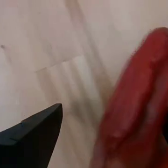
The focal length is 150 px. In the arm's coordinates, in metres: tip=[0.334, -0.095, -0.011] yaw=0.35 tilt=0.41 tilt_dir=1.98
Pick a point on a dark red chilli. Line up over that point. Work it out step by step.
Dark red chilli: pixel (141, 102)
Spot straight below the gripper: (113, 111)
Gap right in the image ≈ 0.014 m
Gap up in the image ≈ 0.008 m
Image right, in the arm's axes = (cos(yaw), sin(yaw)) = (cos(0.35), sin(0.35)) = (0.939, 0.343)
Image up, in the arm's axes = (-sin(yaw), cos(yaw)) = (-0.343, 0.939)
Move = gap right · image right + gap up · image up = 0.014 · (0.939, 0.343) + 0.008 · (-0.343, 0.939) = (0.010, 0.012) m
New position = tip + move = (0.334, -0.095) + (0.010, 0.012) = (0.344, -0.083) m
Distance to move = √(0.010² + 0.012²) = 0.016 m
Lined up already (within 0.02 m)? 0.016 < 0.02, so yes
